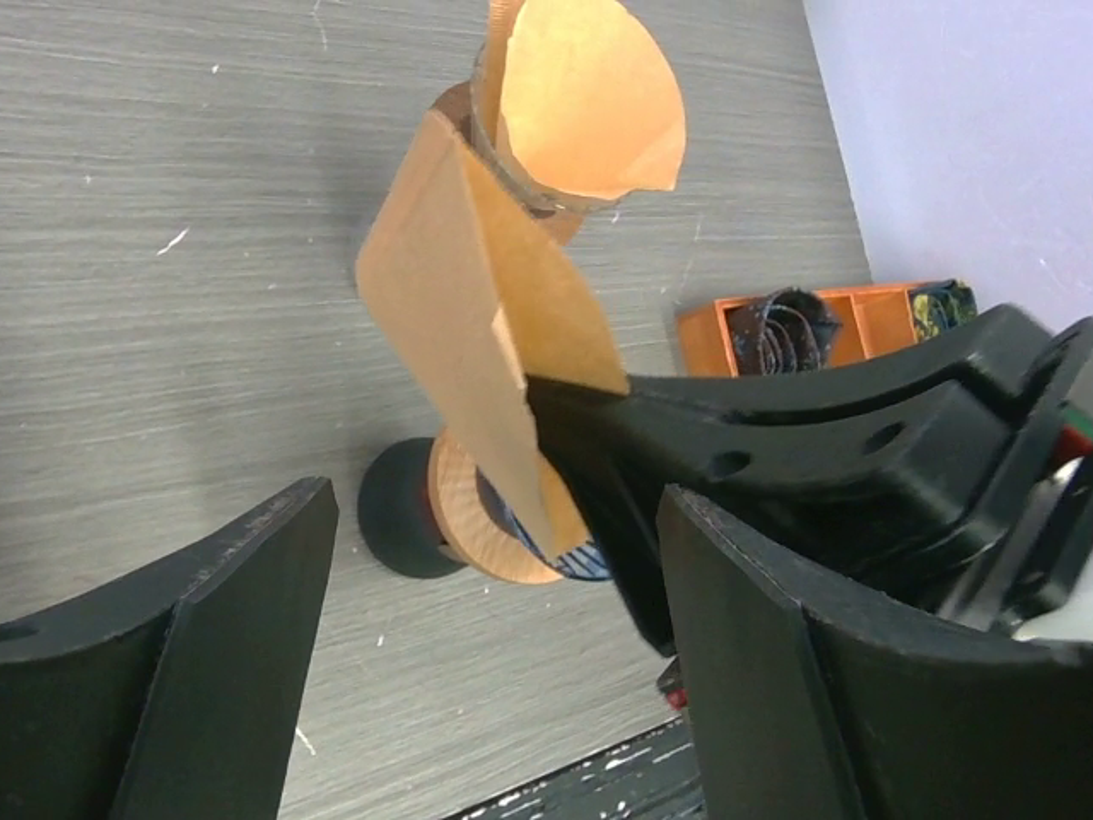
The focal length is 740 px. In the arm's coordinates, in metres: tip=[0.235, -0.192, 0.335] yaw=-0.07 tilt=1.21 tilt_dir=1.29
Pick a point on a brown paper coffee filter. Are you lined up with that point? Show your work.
Brown paper coffee filter: at (591, 106)
Spot straight below the gripper: (222, 580)
Offset right in the picture ≈ 0.121 m
Offset up in the picture ≈ 0.226 m
Picture right, in the arm's axes = (cos(yaw), sin(yaw)) = (cos(-0.07), sin(-0.07)) = (0.998, -0.070)
Picture up, in the arm's axes = (-sin(yaw), cos(yaw)) = (0.070, 0.998)
Move = offset right × picture right + offset up × picture up = 0.121 × (0.998, -0.070) + 0.226 × (0.070, 0.998) = (0.137, 0.217) m
Goal = tip + move = (0.235, -0.192) + (0.137, 0.217) = (0.372, 0.025) m
Distance to move = √(0.137² + 0.217²) = 0.257 m
Lined up (within 0.02 m)? 0.257 ≥ 0.02, so no
